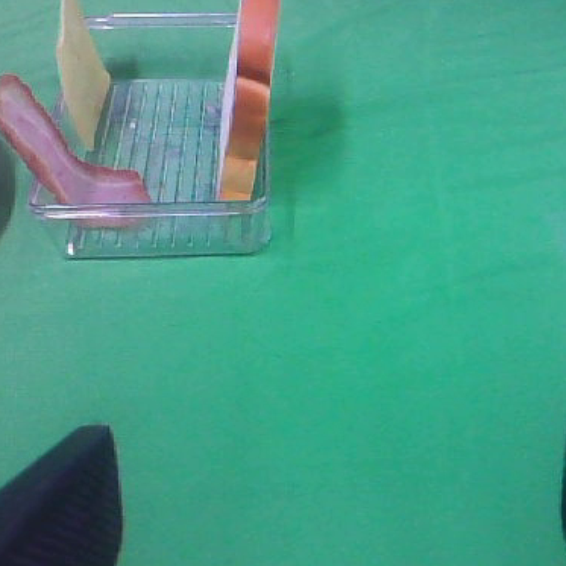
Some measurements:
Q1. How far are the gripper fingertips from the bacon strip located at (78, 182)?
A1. 15.5 inches in a straight line.

